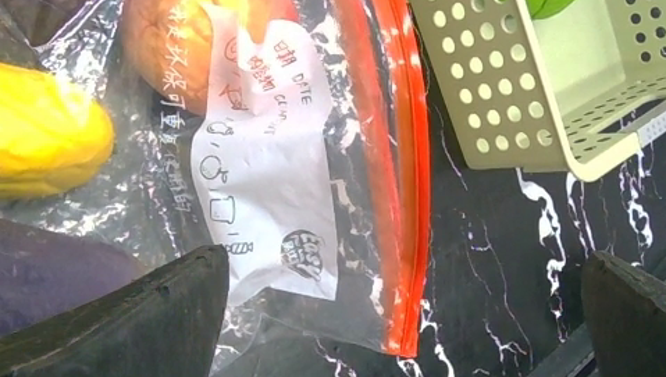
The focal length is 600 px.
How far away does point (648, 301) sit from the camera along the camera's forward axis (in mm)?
103

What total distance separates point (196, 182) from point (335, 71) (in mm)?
66

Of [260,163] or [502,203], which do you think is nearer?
[260,163]

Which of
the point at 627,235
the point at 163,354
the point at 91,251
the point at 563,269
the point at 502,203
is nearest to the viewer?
the point at 163,354

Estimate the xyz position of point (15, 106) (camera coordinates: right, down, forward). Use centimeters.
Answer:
(-9.8, -2.6, 20.2)

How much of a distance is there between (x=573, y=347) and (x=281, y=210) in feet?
0.893

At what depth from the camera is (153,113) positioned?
0.245 m

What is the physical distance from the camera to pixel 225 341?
0.260 meters

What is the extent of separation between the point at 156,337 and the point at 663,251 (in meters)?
0.469

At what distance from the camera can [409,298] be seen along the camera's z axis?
9.67 inches

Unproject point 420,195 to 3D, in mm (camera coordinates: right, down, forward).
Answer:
(33, 3, 223)

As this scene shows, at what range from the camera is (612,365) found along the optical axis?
0.122m

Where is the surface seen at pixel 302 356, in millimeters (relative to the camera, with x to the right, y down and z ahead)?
(-14, 82, 297)

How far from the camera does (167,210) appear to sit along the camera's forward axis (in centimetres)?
26.1

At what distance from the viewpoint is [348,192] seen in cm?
23.0

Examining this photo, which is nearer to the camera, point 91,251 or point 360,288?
point 91,251

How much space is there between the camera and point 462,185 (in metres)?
0.356

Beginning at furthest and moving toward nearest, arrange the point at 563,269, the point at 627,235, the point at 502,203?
the point at 627,235, the point at 563,269, the point at 502,203

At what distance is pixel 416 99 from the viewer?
20.8 cm

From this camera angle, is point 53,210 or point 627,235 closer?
point 53,210

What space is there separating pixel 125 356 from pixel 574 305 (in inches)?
14.49

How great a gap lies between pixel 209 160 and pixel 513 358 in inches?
9.63

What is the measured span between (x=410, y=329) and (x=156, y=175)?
0.401 feet
